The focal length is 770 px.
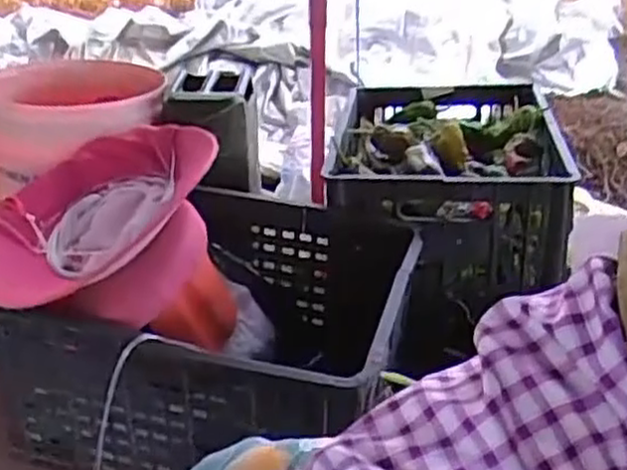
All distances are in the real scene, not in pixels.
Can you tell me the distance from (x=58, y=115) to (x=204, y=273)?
33.9 cm

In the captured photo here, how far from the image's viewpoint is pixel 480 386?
0.391 metres

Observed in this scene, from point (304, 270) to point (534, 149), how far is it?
1.407ft

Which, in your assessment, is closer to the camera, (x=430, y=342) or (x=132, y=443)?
(x=132, y=443)

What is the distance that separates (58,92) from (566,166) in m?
0.970

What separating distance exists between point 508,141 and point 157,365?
2.458ft

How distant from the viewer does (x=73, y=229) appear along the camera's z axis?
102.1 cm

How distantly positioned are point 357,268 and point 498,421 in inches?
31.81

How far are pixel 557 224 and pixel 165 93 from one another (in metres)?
0.656

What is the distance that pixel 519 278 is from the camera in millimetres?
1158

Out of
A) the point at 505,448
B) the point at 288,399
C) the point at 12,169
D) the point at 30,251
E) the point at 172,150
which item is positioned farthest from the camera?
the point at 12,169

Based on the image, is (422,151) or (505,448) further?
(422,151)

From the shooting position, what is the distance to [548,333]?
382 millimetres

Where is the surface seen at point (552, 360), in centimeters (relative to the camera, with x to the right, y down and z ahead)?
(11.8, 6.2, 38.3)

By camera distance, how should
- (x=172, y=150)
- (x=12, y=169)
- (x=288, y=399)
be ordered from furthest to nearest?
1. (x=12, y=169)
2. (x=172, y=150)
3. (x=288, y=399)

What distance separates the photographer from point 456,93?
5.192 feet

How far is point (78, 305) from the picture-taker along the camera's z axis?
0.938m

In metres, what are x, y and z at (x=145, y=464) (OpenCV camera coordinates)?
(-0.210, 0.287, 0.952)

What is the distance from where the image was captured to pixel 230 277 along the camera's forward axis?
42.96 inches

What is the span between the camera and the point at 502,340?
395 mm

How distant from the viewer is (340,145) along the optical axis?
4.280 ft

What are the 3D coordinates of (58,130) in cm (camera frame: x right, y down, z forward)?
(-38.6, -15.8, 114.7)

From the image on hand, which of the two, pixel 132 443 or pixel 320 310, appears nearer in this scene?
pixel 132 443
